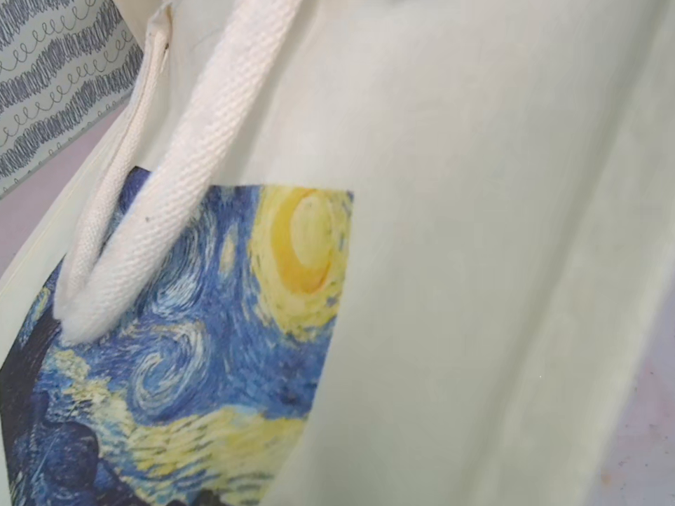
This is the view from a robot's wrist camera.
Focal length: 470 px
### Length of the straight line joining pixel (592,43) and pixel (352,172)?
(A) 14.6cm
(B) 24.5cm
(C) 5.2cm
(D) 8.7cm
C

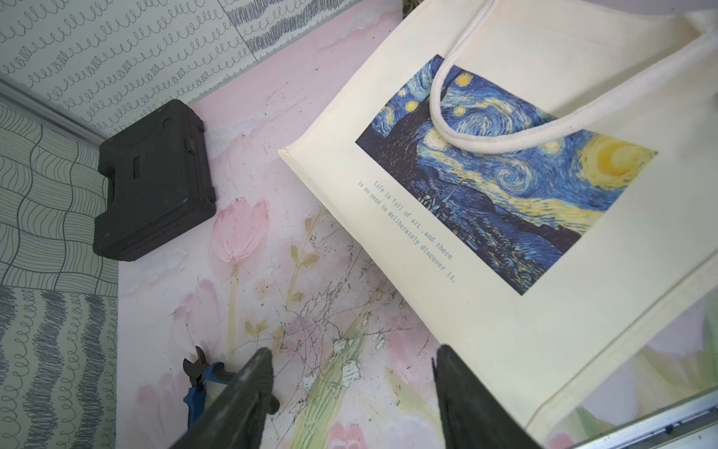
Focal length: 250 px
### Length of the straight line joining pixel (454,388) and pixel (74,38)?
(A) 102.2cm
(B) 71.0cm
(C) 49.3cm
B

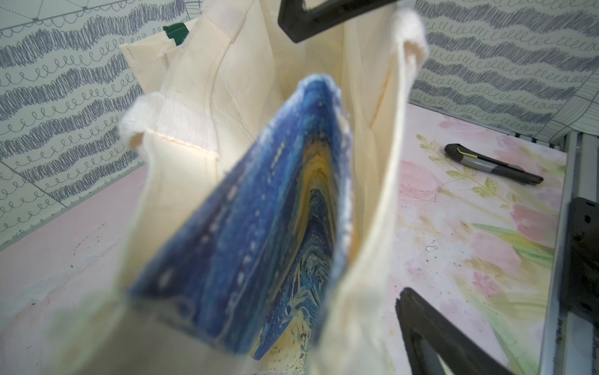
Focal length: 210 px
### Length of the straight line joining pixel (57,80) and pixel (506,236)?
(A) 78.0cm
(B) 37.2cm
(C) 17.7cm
A

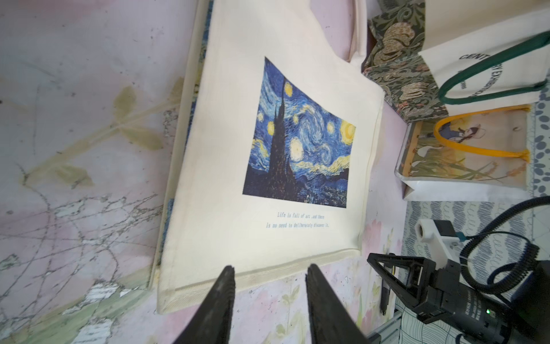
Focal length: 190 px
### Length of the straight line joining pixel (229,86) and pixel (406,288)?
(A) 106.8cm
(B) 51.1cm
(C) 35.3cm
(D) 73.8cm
C

